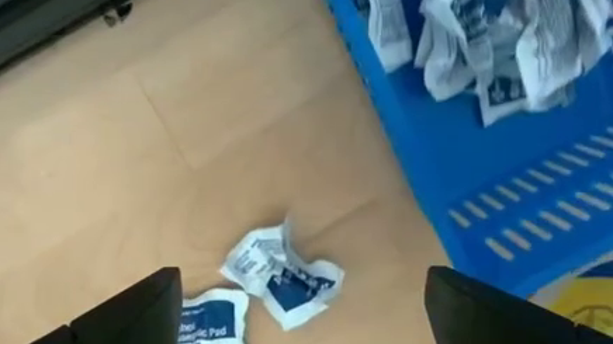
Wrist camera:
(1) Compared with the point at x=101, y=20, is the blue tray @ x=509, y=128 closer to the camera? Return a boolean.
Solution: false
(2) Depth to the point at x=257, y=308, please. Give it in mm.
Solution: about 190 mm
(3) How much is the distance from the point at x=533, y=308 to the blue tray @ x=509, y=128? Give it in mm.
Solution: about 123 mm
